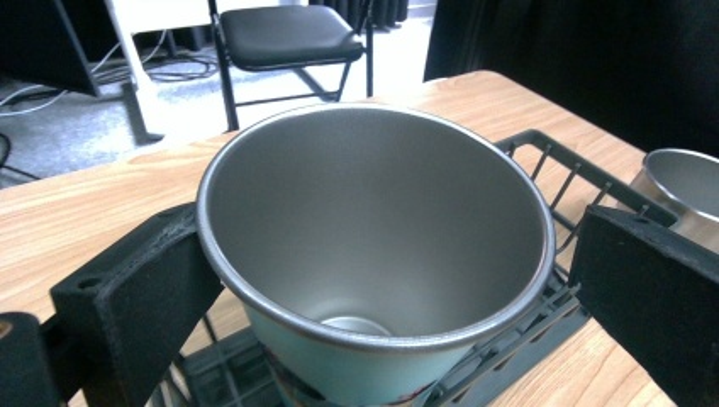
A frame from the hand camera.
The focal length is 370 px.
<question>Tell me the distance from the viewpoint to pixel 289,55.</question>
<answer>roughly 0.960 m</answer>
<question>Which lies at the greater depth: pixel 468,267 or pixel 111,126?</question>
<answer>pixel 111,126</answer>
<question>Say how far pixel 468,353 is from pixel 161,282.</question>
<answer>roughly 0.183 m</answer>
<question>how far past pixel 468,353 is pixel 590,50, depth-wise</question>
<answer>roughly 0.978 m</answer>
